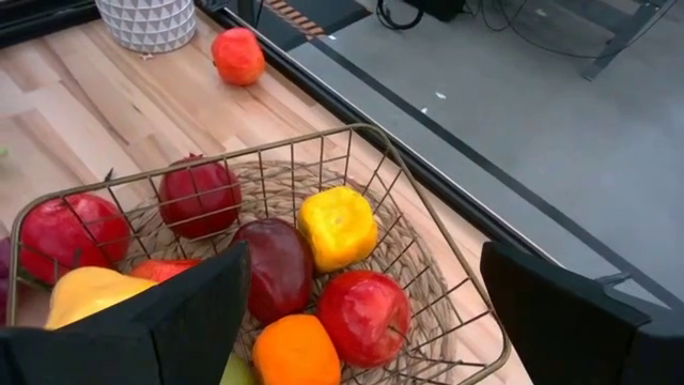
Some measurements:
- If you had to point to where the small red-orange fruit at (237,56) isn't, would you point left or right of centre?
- Right
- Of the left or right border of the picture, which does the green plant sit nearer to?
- Left
